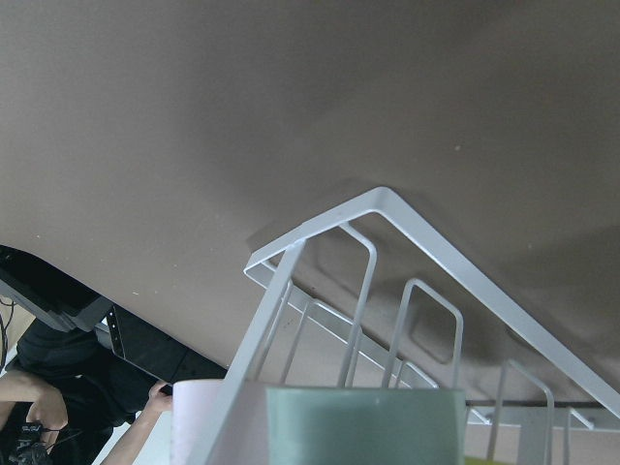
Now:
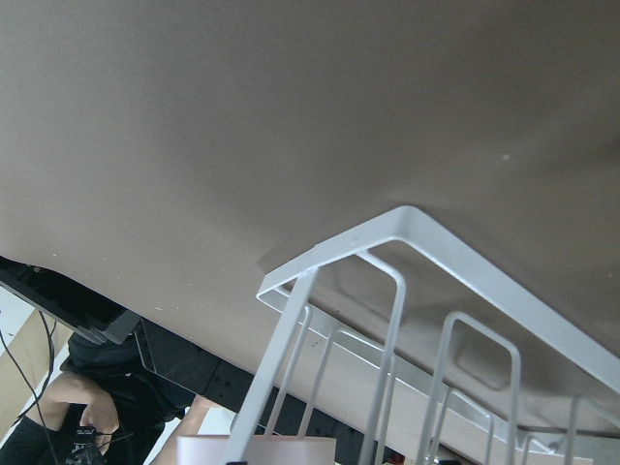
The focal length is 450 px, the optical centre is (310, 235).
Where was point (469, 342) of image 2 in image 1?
[423, 314]
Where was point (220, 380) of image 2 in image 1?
[187, 369]
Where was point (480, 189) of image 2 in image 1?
[439, 174]
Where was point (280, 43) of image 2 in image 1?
[300, 52]
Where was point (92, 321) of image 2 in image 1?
[63, 306]
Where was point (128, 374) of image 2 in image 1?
[78, 375]
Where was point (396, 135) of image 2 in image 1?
[380, 128]
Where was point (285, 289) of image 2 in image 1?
[271, 263]
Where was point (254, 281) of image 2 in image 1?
[240, 260]
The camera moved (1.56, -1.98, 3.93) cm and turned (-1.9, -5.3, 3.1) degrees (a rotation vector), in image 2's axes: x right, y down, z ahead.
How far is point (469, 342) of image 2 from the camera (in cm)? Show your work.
In image 1: (423, 314)
Lens distortion: small
With the camera's turn undone = (423, 314) rotated by (1.9, 5.3, -3.1) degrees = (472, 293)
Disparity in y = 293 - 342 = -49 px
Pixels from centre = 293 - 235 = 58 px
Depth = (focal length * move down - pixels from centre * move ahead) / disparity = (450 * (-1.98) - 58 * 3.93) / (-49) = (-891 - 227.94) / (-49) = -1118.94 / (-49) = 22.8 cm
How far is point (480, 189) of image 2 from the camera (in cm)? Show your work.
In image 1: (439, 174)
Lens distortion: small
With the camera's turn undone = (439, 174) rotated by (1.9, 5.3, -3.1) degrees = (482, 148)
Disparity in y = 148 - 189 = -41 px
Pixels from centre = 148 - 235 = -87 px
Depth = (focal length * move down - pixels from centre * move ahead) / disparity = (450 * (-1.98) - (-87) * 3.93) / (-41) = (-891 - (-341.91)) / (-41) = -549.09 / (-41) = 13.4 cm
